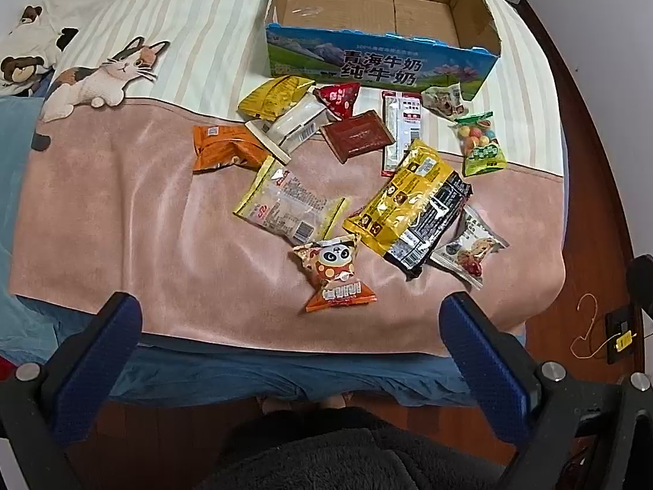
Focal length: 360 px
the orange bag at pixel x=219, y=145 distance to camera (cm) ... 57.5
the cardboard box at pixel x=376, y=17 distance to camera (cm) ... 68.5
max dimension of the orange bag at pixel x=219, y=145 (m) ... 0.113
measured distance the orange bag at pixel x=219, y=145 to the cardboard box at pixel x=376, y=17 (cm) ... 43.9
